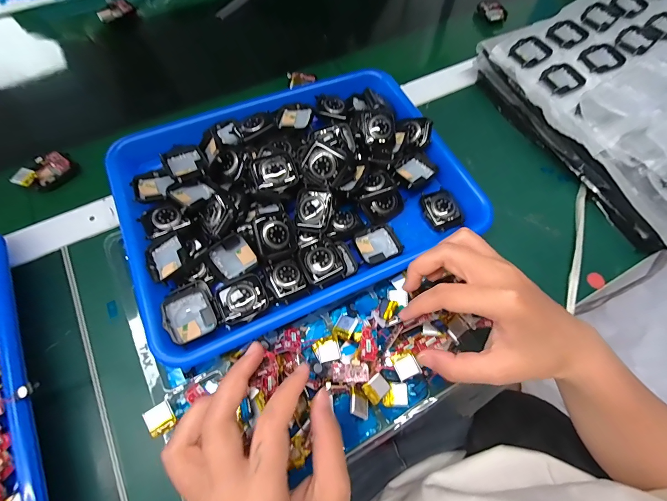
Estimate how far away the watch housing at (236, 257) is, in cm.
28.6
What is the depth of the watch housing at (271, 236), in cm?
28.5
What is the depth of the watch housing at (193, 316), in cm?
26.5
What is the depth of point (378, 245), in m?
0.303
